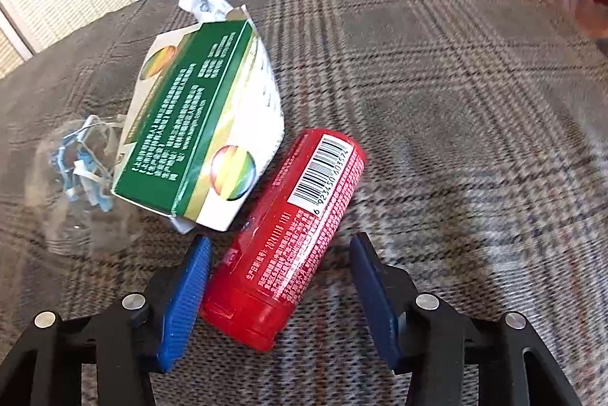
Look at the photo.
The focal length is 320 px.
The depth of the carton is 10.9 centimeters.
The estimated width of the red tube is 3.2 centimeters.
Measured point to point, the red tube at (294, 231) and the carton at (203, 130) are 4.8 centimeters apart.
